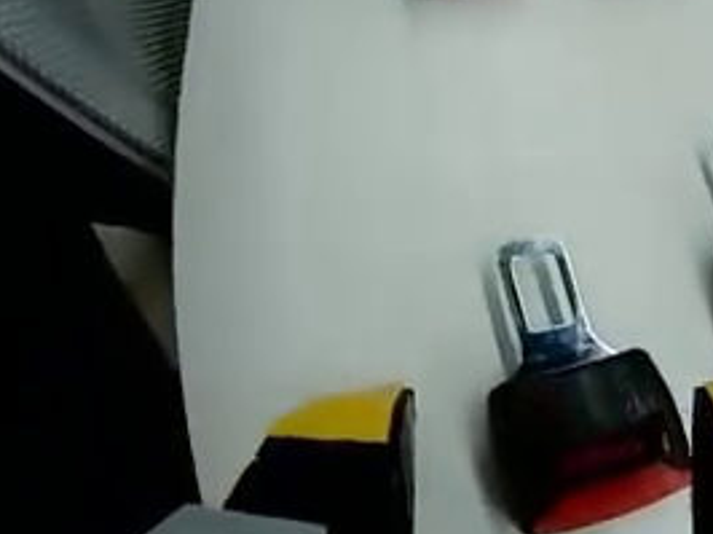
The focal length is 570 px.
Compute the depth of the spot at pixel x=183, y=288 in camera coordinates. 19.3 centimeters
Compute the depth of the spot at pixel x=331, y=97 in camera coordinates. 21.3 centimeters
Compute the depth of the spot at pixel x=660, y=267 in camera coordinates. 17.7 centimeters
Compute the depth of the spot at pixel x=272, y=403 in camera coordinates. 17.7 centimeters
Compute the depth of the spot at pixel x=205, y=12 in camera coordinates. 23.6 centimeters
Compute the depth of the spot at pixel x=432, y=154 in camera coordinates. 20.1 centimeters
